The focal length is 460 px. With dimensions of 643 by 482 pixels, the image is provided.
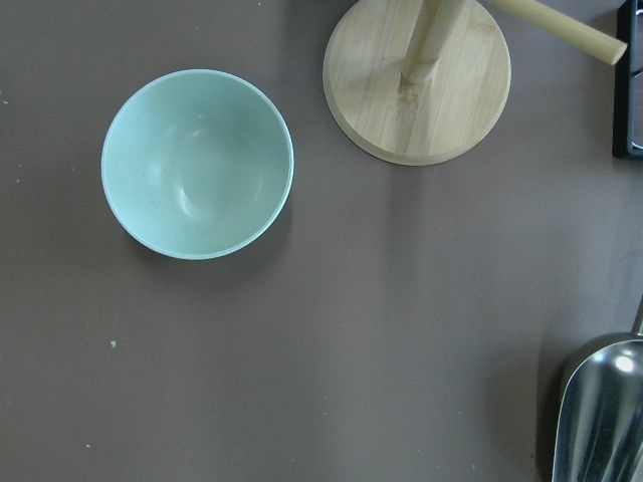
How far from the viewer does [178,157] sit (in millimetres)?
365

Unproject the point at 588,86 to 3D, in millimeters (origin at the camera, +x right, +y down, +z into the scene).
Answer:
(216, -124, 377)

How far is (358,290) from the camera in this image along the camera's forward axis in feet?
1.215

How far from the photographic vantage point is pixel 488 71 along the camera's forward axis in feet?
1.209

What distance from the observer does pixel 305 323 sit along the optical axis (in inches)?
14.55

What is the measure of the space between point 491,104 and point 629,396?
0.241 metres

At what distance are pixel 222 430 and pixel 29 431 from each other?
0.510 ft

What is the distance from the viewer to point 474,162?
37.5cm

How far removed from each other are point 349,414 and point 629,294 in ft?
0.787

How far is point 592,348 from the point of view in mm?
353

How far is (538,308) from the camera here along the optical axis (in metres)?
0.366

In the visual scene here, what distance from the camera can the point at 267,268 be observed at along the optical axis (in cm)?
37.3

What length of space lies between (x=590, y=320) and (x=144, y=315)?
1.160 ft

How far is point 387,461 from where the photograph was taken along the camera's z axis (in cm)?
36.1

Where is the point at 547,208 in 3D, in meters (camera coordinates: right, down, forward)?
(0.179, -0.025, 0.371)

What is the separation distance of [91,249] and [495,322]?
32.9 centimetres

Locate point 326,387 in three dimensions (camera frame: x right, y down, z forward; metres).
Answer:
(0.003, 0.116, 0.366)

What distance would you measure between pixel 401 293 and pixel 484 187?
10.9cm
